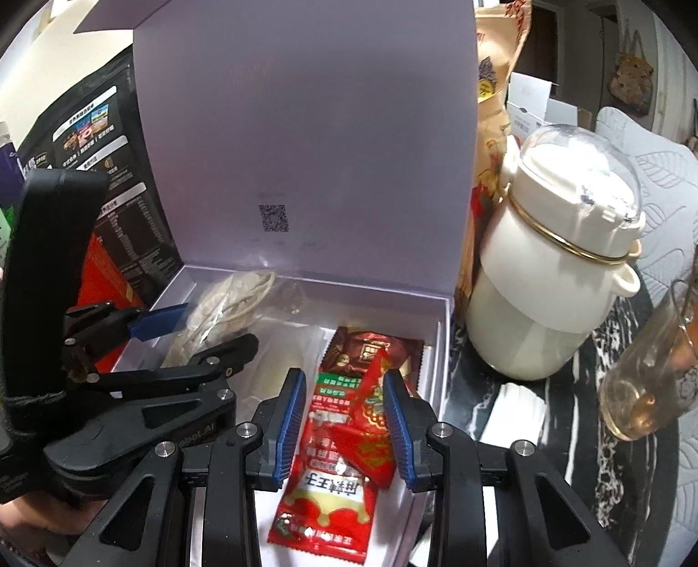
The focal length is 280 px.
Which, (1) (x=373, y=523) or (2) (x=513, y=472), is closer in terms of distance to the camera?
(2) (x=513, y=472)

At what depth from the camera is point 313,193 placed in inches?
5.79

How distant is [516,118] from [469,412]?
631 mm

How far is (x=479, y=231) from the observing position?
0.491ft

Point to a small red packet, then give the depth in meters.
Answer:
(373, 428), 0.127 meters

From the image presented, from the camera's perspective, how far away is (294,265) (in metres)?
0.184

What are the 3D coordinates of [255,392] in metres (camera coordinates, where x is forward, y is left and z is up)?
(0.183, 0.067, -0.078)

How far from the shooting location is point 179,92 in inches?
4.80

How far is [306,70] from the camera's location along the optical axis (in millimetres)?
105

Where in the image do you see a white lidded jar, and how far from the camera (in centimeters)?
[559,274], 10.4 centimeters

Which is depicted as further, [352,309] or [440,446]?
[352,309]

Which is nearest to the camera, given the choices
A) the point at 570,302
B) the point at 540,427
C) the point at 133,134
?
the point at 570,302

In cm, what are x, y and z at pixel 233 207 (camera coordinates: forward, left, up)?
(16.7, 7.4, 5.0)

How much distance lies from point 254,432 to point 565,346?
170 millimetres

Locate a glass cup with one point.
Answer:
[660, 369]

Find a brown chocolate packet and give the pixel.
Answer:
[373,351]

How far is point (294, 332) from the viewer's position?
0.218 meters

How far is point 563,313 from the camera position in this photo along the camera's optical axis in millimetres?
110

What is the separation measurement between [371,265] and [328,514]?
150mm

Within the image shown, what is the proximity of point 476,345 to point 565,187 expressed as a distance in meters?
0.125

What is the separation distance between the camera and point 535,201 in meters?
0.104

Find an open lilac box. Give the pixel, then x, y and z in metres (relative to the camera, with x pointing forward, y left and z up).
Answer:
(446, 319), at (0.154, -0.056, -0.020)
